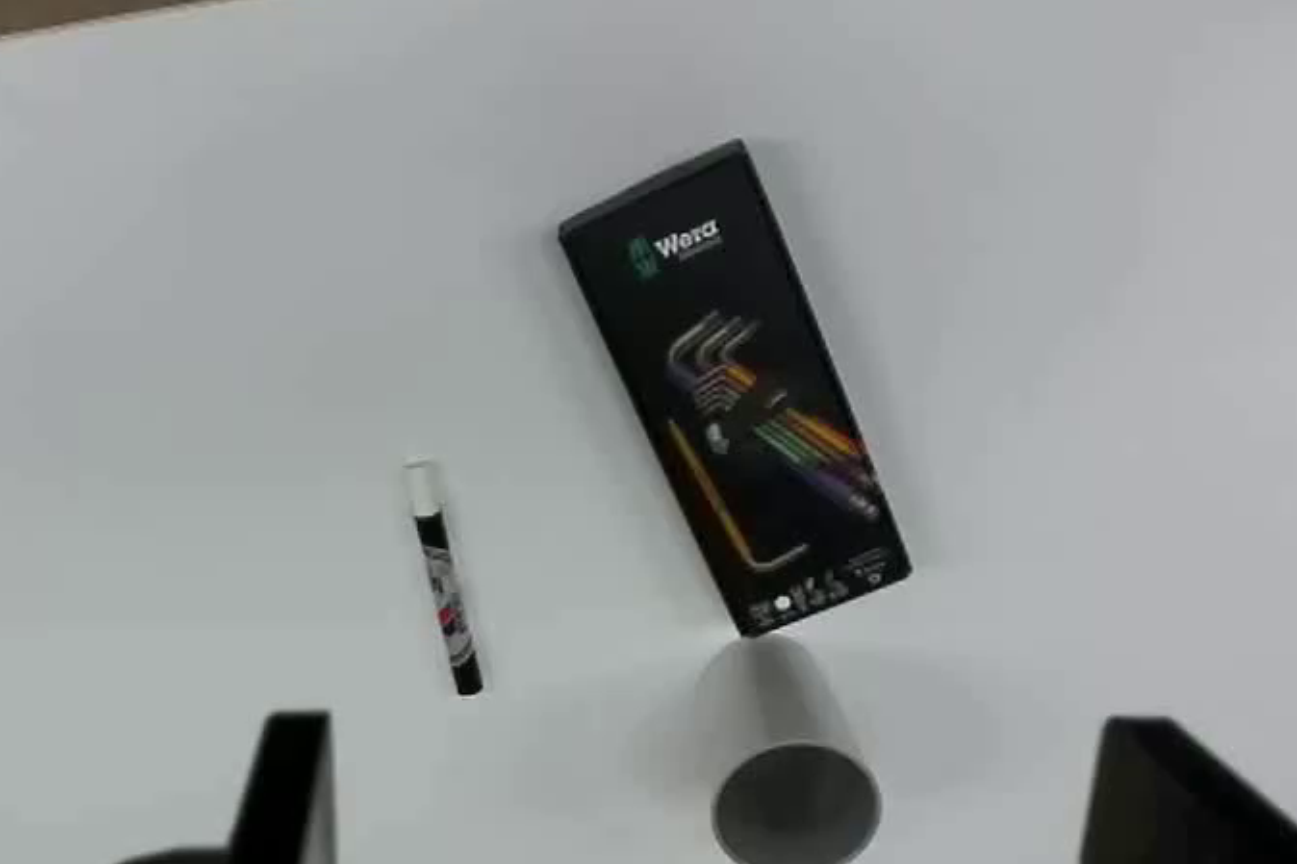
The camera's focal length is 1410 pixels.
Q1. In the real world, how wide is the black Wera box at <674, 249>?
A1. Around 9.7 cm

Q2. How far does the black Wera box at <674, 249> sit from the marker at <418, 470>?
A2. Around 18.7 cm

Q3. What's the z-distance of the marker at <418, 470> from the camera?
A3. Around 78.0 cm

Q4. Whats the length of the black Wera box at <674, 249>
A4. Around 24.8 cm

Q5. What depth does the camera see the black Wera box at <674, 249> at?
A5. Around 68.4 cm

